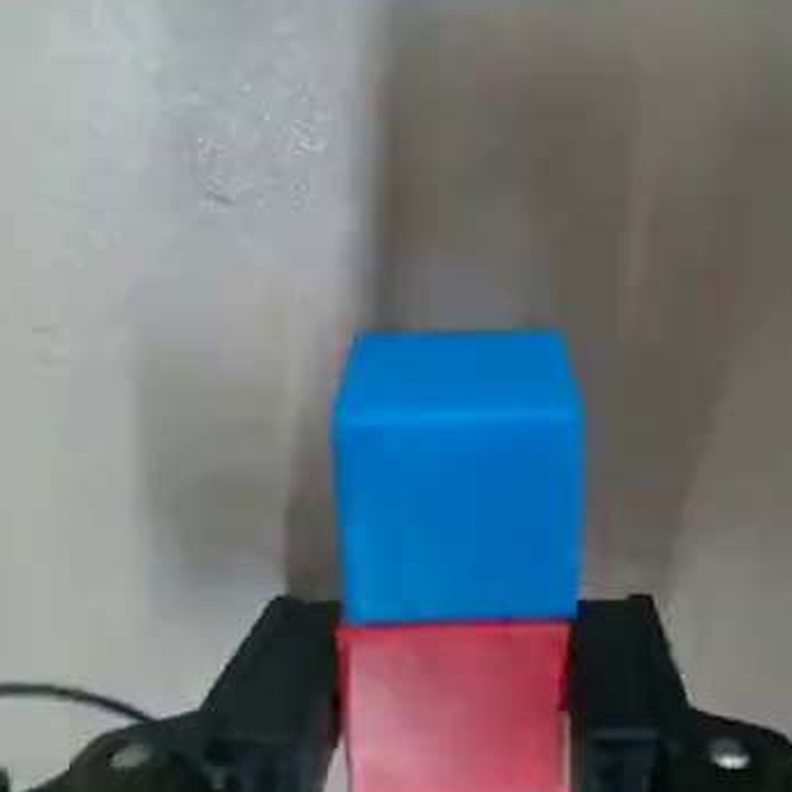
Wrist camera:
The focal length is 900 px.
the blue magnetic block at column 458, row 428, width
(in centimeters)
roughly 3.4 centimeters

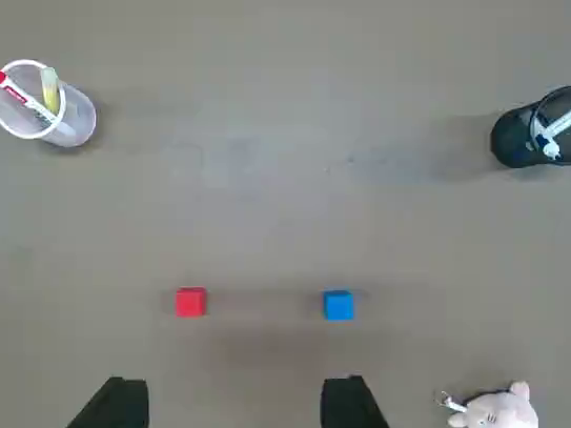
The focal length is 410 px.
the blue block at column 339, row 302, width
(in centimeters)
roughly 4.1 centimeters

